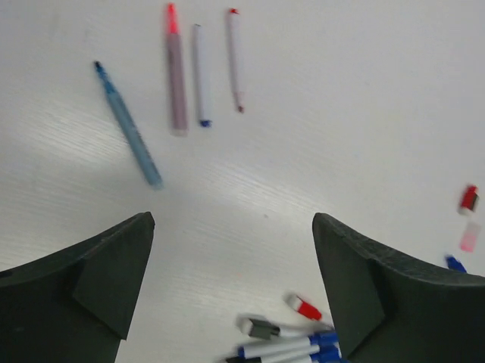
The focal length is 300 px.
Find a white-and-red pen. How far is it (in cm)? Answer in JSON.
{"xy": [236, 47], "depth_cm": 26.0}
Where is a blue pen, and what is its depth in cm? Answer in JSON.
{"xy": [147, 165], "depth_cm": 23.6}
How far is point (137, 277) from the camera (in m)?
0.128
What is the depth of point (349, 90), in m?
0.311
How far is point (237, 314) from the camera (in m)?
0.277
